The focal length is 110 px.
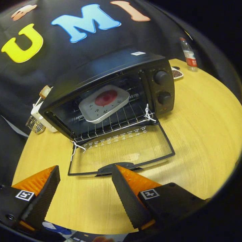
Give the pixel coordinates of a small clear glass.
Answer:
(34, 125)

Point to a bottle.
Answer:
(188, 53)

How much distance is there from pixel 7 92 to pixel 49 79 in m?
0.383

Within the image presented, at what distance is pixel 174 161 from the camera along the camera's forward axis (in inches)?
8.45

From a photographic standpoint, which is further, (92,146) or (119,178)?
(92,146)

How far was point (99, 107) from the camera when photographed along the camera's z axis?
13.38 inches

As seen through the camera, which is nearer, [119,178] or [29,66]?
[119,178]

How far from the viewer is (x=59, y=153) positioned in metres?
0.352

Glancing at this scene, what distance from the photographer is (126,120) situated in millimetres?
309

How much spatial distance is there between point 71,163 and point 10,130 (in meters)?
0.615

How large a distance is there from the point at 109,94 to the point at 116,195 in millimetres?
352

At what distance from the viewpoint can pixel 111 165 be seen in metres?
0.256

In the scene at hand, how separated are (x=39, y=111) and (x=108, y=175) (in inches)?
10.12

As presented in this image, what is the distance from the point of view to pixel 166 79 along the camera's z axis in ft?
0.689

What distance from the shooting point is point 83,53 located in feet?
1.557

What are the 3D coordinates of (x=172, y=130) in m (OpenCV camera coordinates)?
(0.150, 0.030, 0.280)

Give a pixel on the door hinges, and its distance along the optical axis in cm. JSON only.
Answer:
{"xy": [148, 114], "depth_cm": 27.7}

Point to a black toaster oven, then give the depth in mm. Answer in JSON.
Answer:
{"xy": [104, 72], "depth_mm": 206}

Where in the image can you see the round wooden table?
(205, 134)

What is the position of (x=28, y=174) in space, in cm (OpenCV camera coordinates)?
(-40.7, 30.4, 30.4)

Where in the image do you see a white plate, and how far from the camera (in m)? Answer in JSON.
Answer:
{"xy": [91, 112], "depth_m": 0.330}

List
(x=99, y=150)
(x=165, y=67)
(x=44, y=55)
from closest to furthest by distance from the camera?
(x=165, y=67), (x=99, y=150), (x=44, y=55)

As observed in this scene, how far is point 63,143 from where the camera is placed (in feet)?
1.267
